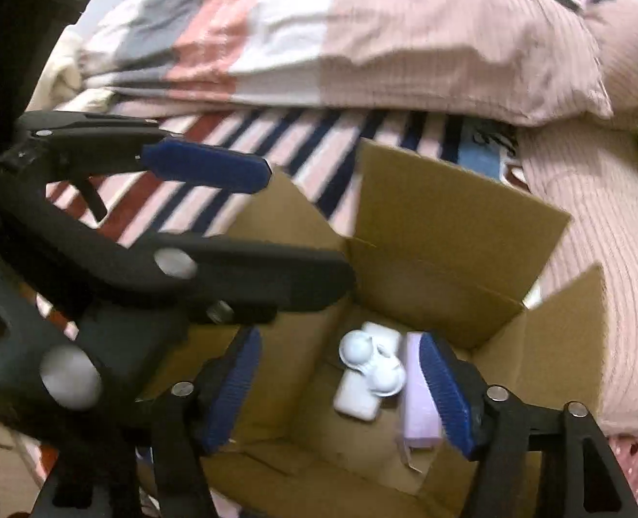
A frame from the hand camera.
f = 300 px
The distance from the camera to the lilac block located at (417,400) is 198 millimeters.
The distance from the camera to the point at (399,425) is 211 millimeters.
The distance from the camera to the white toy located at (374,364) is 221 millimeters.
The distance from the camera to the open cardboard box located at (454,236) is 164 millimeters.
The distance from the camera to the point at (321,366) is 252 millimeters.
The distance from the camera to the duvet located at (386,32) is 331 millimeters.
